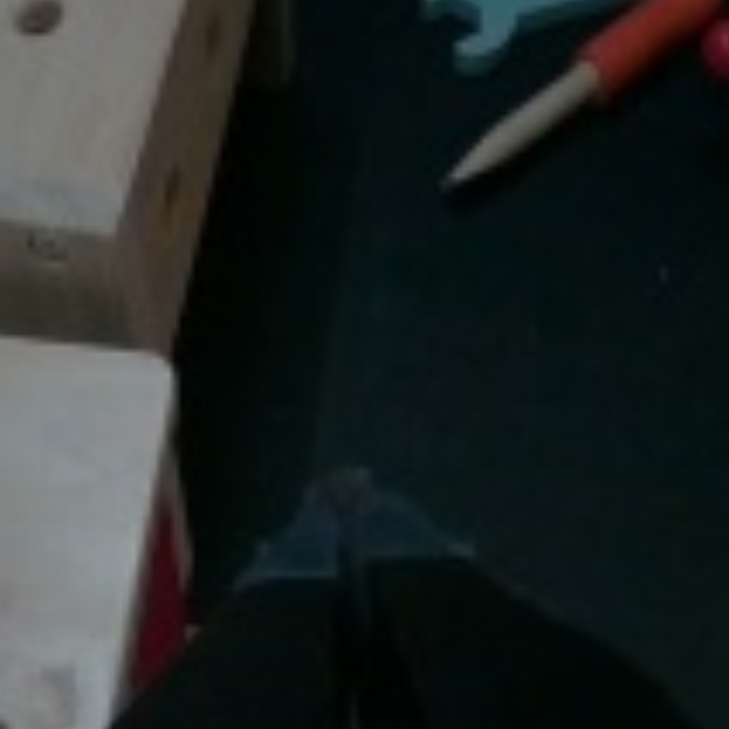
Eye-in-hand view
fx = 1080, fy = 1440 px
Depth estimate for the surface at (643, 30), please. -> From the viewpoint of this photo, the surface at (643, 30) is 412 mm away.
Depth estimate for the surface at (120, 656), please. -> From the viewpoint of this photo, the surface at (120, 656) is 204 mm away.
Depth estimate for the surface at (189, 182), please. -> From the viewpoint of this photo, the surface at (189, 182) is 305 mm away.
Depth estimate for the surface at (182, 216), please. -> From the viewpoint of this photo, the surface at (182, 216) is 301 mm away.
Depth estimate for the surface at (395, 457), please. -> From the viewpoint of this photo, the surface at (395, 457) is 337 mm away.
